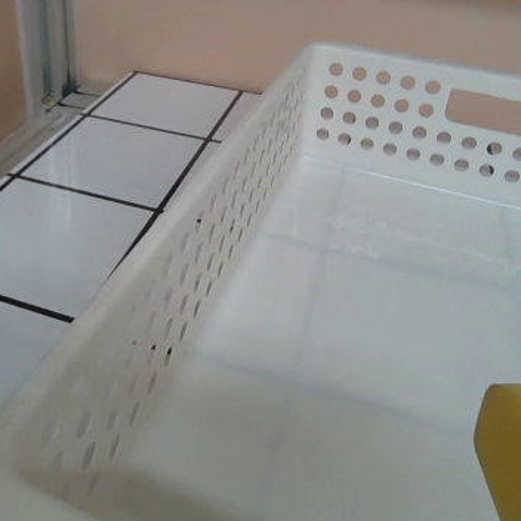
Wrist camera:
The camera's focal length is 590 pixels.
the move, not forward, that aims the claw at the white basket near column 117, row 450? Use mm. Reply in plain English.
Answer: Jog 23 mm to the left and 96 mm down.
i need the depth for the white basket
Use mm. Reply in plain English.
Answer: I'd say 202 mm.
